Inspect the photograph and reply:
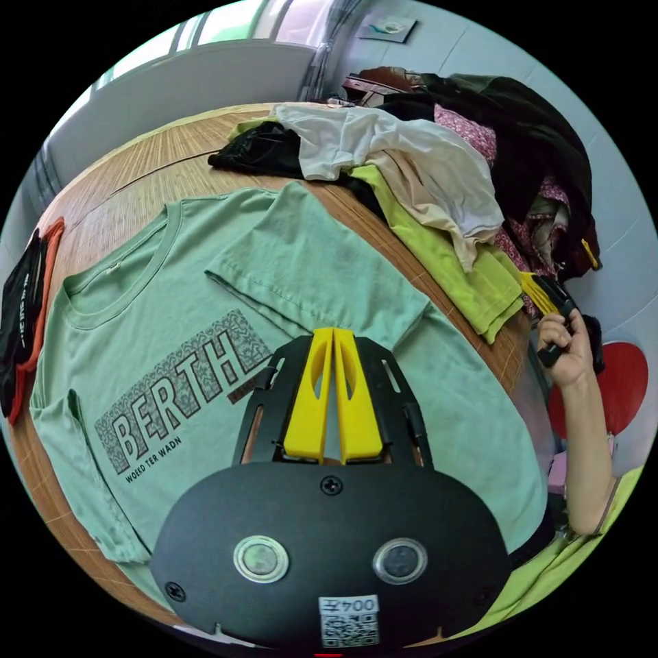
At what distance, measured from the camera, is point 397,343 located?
0.163 metres

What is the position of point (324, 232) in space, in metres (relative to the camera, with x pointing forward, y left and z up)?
(0.184, 0.006, 0.108)

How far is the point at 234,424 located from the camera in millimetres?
121

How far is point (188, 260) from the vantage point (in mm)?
152

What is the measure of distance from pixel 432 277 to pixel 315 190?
210mm

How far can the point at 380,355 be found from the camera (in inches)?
3.94

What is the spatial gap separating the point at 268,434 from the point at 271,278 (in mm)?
138

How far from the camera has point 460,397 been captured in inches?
6.61

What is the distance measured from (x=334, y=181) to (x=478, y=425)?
15.61 inches

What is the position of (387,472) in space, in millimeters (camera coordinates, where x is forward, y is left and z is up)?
(48, -17, -41)

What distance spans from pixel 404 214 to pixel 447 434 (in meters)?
0.292

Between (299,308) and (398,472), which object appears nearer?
(398,472)

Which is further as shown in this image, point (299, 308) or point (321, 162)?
point (321, 162)

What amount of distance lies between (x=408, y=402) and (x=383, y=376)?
0.057 feet

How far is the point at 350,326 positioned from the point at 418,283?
0.121 meters

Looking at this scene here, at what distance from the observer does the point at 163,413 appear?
109mm

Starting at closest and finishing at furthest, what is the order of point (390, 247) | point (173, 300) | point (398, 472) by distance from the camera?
point (398, 472) → point (173, 300) → point (390, 247)

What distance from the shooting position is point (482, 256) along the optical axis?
253 millimetres

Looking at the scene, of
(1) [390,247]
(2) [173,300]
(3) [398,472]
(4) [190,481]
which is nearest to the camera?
(3) [398,472]

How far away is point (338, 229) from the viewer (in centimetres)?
18.6

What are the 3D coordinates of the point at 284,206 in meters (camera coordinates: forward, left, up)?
(0.179, 0.049, 0.140)

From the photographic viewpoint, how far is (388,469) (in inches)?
1.94

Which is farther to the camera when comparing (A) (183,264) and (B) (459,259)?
(B) (459,259)
